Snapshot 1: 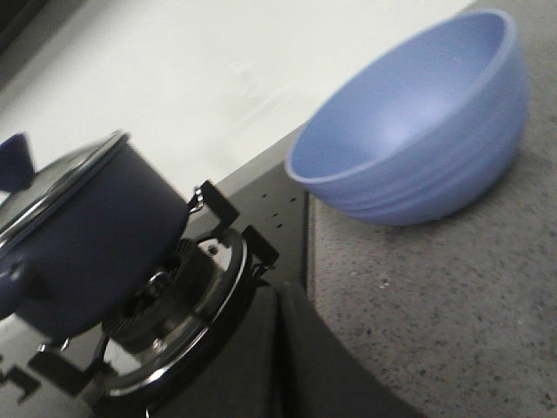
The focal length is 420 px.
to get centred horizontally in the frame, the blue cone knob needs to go right.
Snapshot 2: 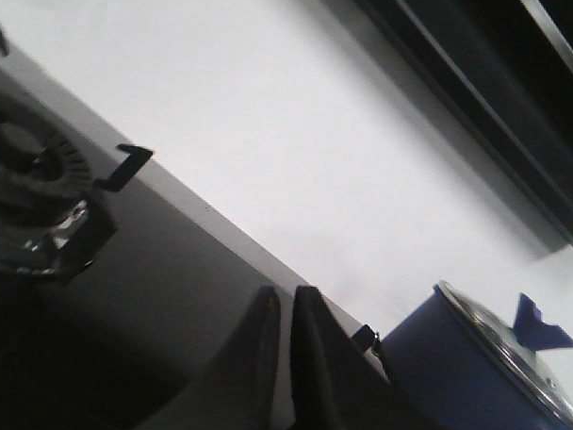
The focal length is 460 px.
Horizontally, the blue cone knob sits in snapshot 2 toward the right.
